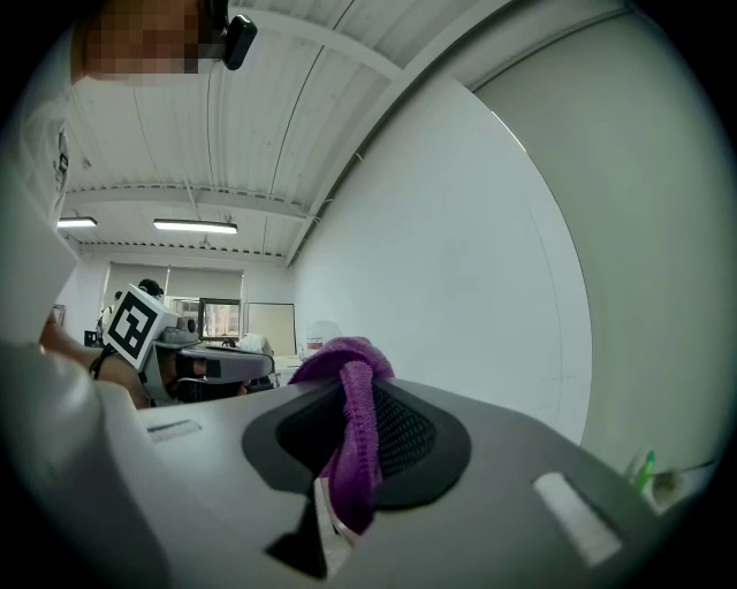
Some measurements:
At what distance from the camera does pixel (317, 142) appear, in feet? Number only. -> 4.4
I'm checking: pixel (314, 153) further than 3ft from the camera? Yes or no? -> Yes.
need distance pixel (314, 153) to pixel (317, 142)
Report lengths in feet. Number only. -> 0.5
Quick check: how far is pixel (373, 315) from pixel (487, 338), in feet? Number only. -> 2.4
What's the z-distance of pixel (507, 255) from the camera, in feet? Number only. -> 1.7
